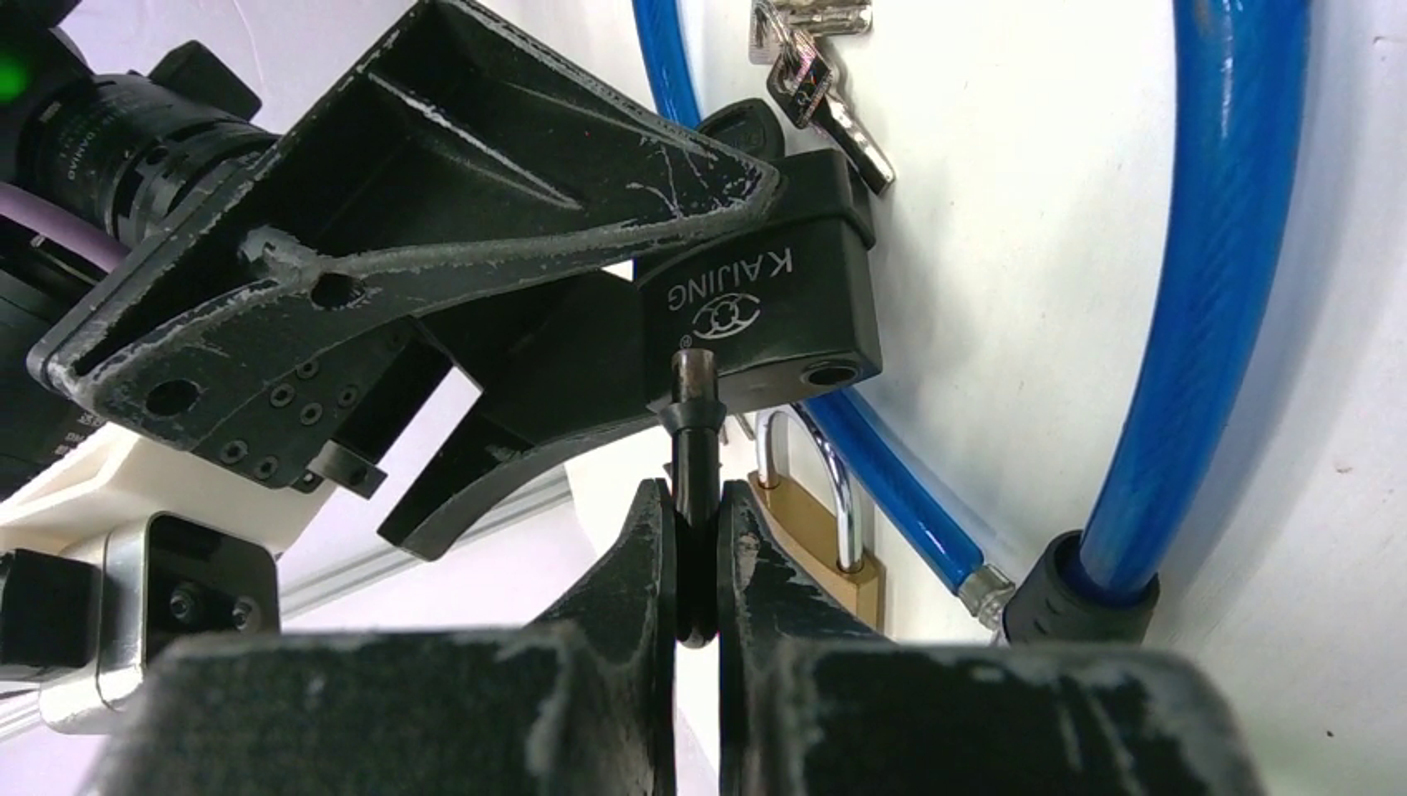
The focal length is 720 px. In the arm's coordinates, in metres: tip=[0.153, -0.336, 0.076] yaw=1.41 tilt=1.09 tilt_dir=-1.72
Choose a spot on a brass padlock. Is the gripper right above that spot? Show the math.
Brass padlock: at (818, 534)
Spot straight below the gripper: (947, 380)
Gap right in the image ≈ -0.016 m
Gap up in the image ≈ -0.091 m
Image right, in the arm's axes = (cos(yaw), sin(yaw)) = (cos(1.41), sin(1.41)) = (0.160, 0.987)
Image up, in the arm's axes = (-sin(yaw), cos(yaw)) = (-0.987, 0.160)
Move = gap right × image right + gap up × image up = -0.016 × (0.160, 0.987) + (-0.091) × (-0.987, 0.160) = (0.087, -0.030) m
New position = tip + move = (0.153, -0.336) + (0.087, -0.030) = (0.240, -0.366) m
Length of the move = √(0.087² + (-0.030)²) = 0.092 m
Lined up (within 0.02 m)? 0.092 ≥ 0.02, so no
